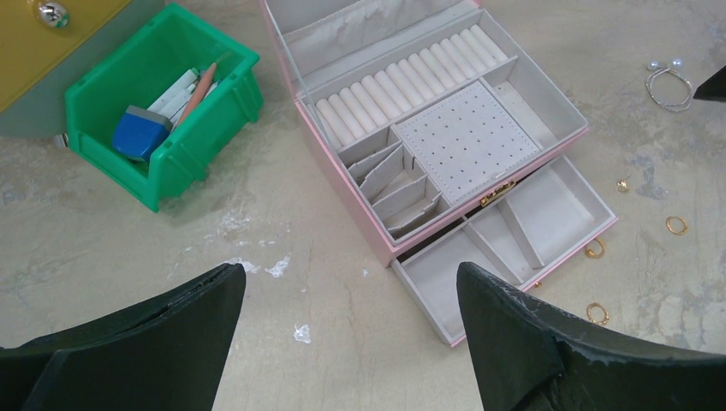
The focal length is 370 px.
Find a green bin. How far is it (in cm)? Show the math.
Location: (177, 43)
Opposite edges: (102, 171), (224, 35)
Size in pixels = sqrt((224 - 102)^2 + (171 - 35)^2) = 183 px
Physical size ≈ 18.2 cm
Distance from the camera = focal length * physical size / size in pixels = 370 * 18.2 / 183 = 36.8 cm
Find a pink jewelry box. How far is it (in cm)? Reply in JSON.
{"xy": [442, 122], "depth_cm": 35.1}
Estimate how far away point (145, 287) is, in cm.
36.1
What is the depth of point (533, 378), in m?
0.081
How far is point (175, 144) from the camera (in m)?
0.325
